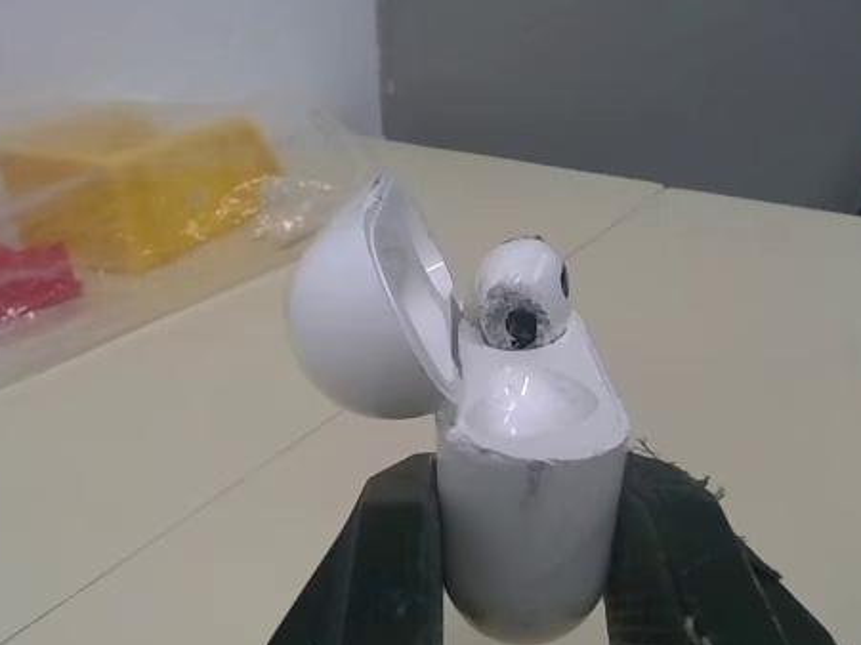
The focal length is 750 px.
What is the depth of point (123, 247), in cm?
47.0
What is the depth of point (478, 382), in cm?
7.6
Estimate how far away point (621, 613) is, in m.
0.078
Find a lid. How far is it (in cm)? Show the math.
Pixel: (375, 313)
Opposite edges: (345, 206), (398, 417)
Size in the image = sqrt((398 - 345)**2 + (417 - 206)**2) = 218 px
Physical size ~ 2.3 cm
Depth = focal length * physical size / size in the image = 750 * 2.3 / 218 = 7.9 cm
